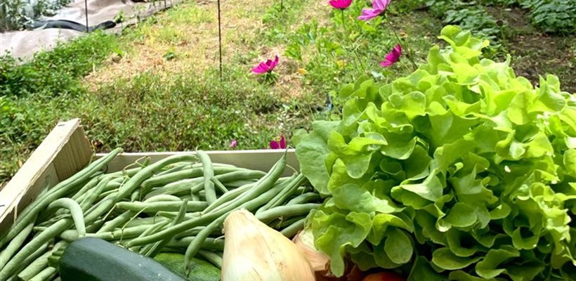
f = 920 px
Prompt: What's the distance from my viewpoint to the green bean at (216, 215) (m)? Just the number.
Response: 0.751

